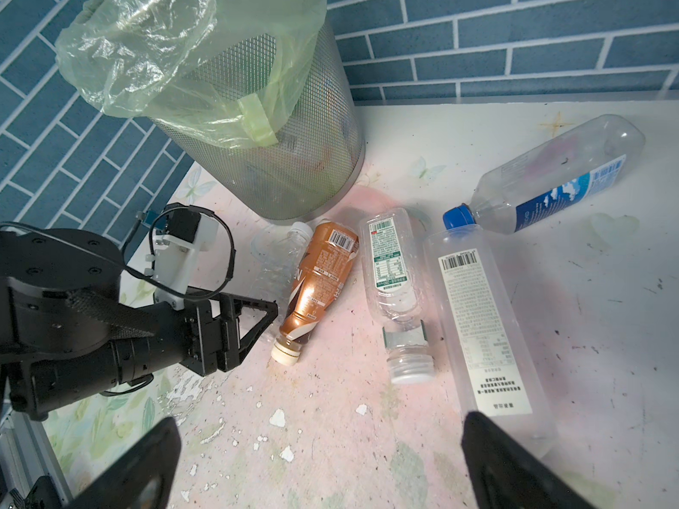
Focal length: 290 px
If a vertical line is drawn on the image halfway between the frosted bottle at column 574, row 164 and the blue cap at column 457, row 216, is the frosted bottle at column 574, row 164 to its right or left? Right.
If a robot wrongly reported which side of the blue cap at column 457, row 216 the brown bottle at column 326, row 263 is on, what did it report, left or right? Right.
Tap the brown bottle at column 326, row 263 on its side nearest the frosted bottle at column 574, row 164. Does it scoot right or left as the camera sees it? Left.
